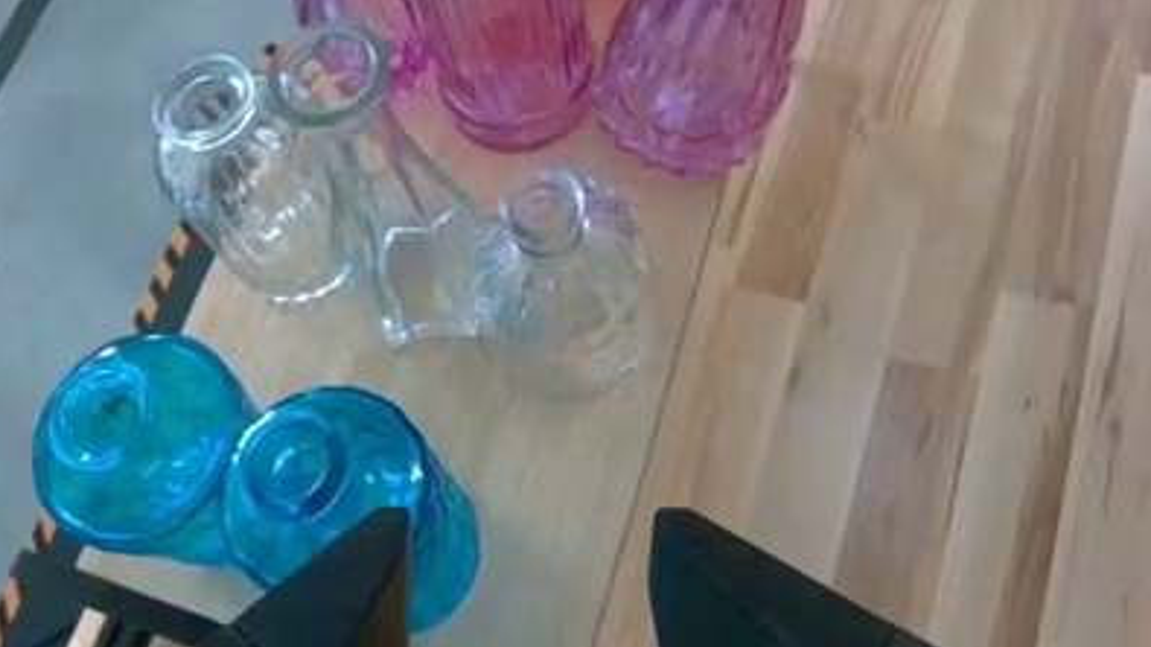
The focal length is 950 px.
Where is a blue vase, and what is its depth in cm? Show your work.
Location: (150, 412)
Endpoints: (122, 552), (158, 336)
Apparent span = √((158 - 122)² + (552 - 336)²) = 219 px
Real span ≈ 6.6 cm
Distance = focal length × real span / apparent span = 950 × 6.6 / 219 = 28.6 cm
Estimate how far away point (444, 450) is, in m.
0.349
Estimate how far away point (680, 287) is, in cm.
35.4
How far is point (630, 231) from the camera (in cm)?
31.6
